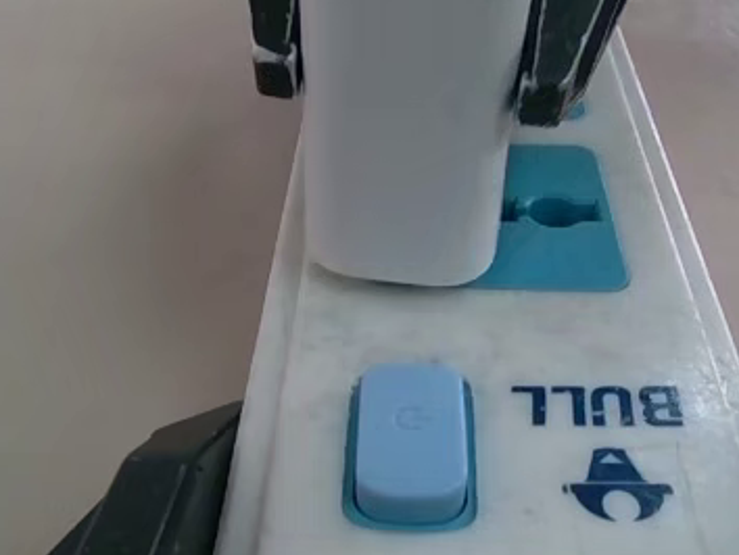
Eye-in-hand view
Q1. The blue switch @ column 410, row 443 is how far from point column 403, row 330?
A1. 2.0 centimeters.

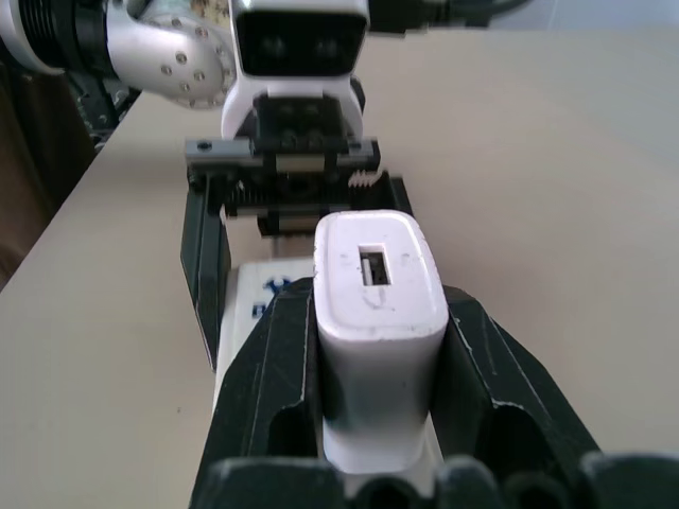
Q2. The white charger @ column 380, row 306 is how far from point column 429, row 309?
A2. 0.8 centimeters.

